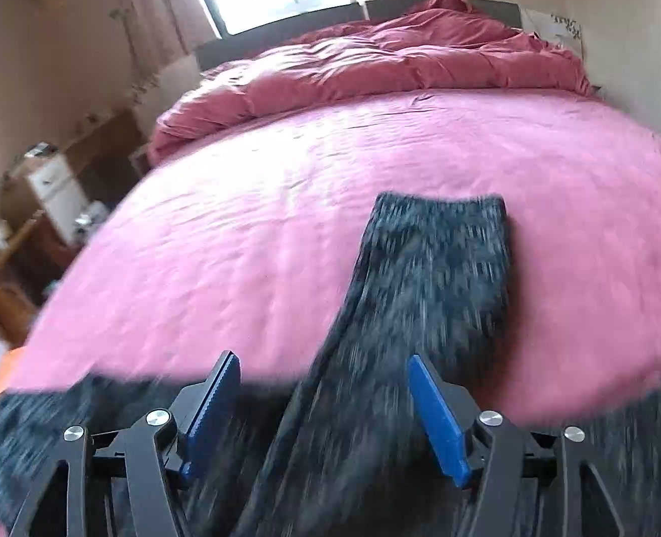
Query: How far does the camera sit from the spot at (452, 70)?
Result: 78.1 cm
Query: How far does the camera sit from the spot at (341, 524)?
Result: 12.8 cm
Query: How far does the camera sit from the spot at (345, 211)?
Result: 38.1 cm
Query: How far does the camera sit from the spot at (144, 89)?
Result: 142.4 cm
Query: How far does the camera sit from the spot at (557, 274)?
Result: 23.8 cm
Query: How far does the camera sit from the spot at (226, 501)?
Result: 15.3 cm
